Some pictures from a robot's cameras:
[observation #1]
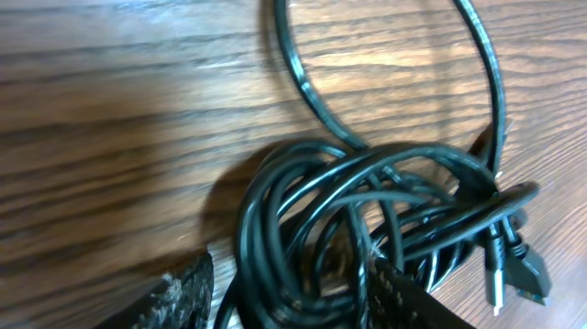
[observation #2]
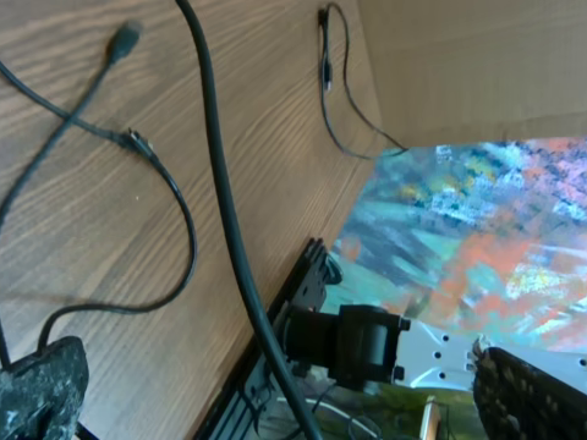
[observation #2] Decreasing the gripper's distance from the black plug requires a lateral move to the left.
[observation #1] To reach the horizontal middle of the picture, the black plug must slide left.
